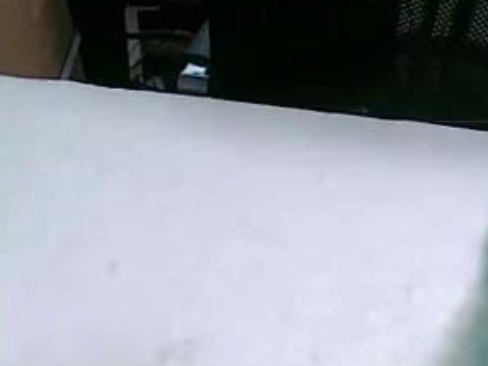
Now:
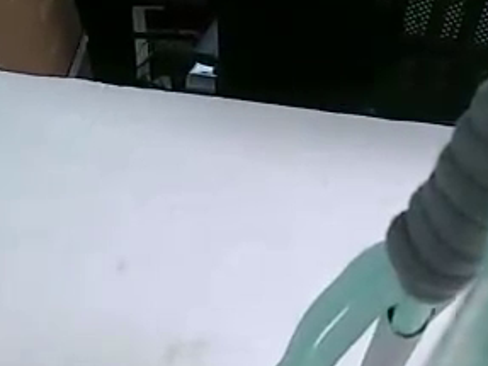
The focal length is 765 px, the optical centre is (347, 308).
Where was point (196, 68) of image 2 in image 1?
[188, 69]
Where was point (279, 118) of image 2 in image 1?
[272, 117]
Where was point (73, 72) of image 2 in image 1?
[65, 74]
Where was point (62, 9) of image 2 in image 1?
[54, 10]
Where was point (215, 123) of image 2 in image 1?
[207, 123]
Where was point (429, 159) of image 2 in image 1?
[421, 157]
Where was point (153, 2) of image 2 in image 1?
[148, 2]
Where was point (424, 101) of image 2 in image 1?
[417, 99]
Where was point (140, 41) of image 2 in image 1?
[133, 42]
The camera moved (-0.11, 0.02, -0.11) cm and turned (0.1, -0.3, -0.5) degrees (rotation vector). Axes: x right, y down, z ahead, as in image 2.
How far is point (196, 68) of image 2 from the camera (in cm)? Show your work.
In image 1: (188, 69)
Lens distortion: small
With the camera's turn undone = (188, 69) rotated by (-0.1, 0.3, 0.5) degrees = (194, 69)
Parallax in x = 194 - 196 = -2 px, too small to triangulate
Depth ≈ 71.0 cm
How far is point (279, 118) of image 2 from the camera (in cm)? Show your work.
In image 1: (272, 117)
Lens distortion: small
With the camera's turn undone = (272, 117) rotated by (-0.1, 0.3, 0.5) degrees = (278, 118)
Parallax in x = 278 - 279 = -1 px, too small to triangulate
Depth ≈ 46.4 cm
